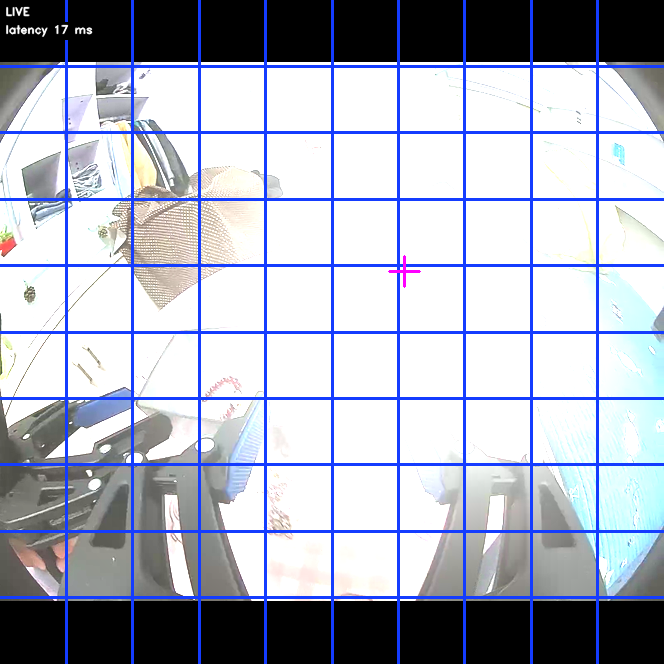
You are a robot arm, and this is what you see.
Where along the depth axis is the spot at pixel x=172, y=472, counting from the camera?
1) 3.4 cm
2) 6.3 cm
2

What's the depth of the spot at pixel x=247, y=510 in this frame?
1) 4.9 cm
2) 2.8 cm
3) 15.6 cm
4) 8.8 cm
3

